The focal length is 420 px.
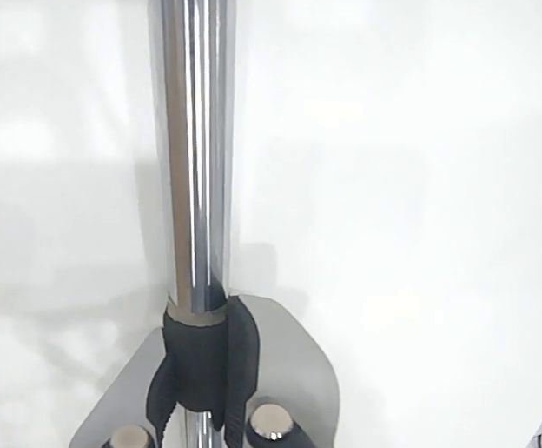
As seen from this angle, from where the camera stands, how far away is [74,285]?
110mm

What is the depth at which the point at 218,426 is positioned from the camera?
11.8cm

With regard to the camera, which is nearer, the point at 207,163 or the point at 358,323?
the point at 207,163

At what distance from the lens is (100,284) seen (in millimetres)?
112

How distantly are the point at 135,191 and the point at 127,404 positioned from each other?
52 millimetres

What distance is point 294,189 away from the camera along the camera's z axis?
112 millimetres

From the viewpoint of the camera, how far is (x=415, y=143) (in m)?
0.114

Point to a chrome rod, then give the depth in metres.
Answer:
(193, 110), 0.090 metres

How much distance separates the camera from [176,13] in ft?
0.275

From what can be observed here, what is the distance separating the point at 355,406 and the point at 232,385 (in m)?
0.070

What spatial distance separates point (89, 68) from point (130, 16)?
1.3cm

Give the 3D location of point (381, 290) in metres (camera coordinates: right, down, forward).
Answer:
(0.034, 0.022, 0.133)

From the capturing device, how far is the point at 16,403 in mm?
123

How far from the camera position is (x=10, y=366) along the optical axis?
117 mm

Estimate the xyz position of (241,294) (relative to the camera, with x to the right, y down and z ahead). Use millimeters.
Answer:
(-9, 21, 120)

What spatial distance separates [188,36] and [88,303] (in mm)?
74

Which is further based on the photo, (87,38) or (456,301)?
(456,301)
